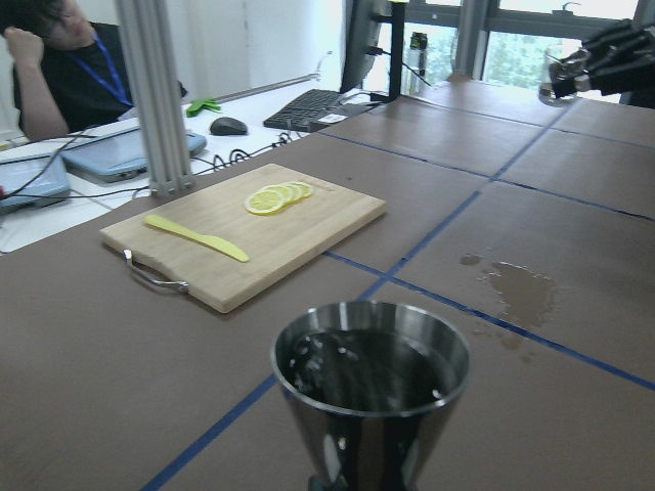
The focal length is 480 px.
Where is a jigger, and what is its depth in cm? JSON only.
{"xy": [351, 345], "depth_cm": 19.3}
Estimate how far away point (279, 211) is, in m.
0.680
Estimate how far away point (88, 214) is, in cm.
90.6
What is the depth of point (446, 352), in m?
0.182
